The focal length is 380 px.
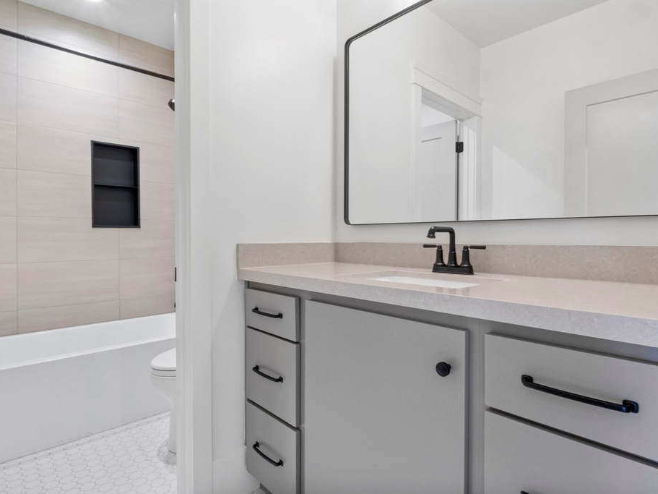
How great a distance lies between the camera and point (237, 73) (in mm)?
1448

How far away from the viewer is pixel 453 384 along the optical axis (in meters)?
0.84

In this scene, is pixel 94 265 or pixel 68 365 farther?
pixel 94 265

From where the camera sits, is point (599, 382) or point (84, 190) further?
point (84, 190)

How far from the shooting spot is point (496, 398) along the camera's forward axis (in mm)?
774

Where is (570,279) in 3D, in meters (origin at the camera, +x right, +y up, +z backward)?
(0.74, -0.10, -1.18)

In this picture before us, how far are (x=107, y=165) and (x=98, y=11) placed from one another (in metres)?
1.05

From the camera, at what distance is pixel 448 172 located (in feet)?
4.95

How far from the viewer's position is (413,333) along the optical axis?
3.04 feet

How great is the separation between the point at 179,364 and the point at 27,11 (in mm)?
2722

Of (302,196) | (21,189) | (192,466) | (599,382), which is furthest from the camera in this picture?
(21,189)

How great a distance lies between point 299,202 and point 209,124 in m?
0.52

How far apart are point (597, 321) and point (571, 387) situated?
0.44 ft

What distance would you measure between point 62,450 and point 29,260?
135cm

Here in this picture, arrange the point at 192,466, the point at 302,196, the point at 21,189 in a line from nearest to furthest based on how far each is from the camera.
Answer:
the point at 192,466 → the point at 302,196 → the point at 21,189

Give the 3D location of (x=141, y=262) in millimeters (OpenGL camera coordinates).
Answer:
(-1527, -124, -3031)

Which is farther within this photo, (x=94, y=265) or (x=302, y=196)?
(x=94, y=265)

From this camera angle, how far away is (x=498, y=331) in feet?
2.59

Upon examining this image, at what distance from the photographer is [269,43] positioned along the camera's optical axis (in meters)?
1.55

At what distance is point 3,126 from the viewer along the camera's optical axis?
7.79ft

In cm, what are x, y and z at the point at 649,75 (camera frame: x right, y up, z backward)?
(90, 48, -107)

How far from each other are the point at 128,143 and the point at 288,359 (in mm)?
2497

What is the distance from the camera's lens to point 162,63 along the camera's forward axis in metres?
3.14
